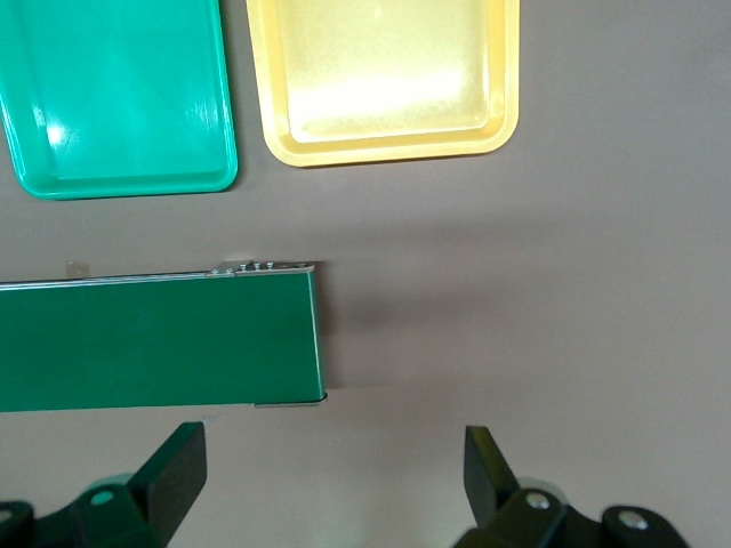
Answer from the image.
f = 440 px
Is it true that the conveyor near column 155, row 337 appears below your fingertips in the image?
No.
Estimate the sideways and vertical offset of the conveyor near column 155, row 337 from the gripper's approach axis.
Shift 22.1 centimetres to the left and 4.5 centimetres down.
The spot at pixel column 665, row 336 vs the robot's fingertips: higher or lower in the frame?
In the frame, the spot at pixel column 665, row 336 appears higher than the robot's fingertips.
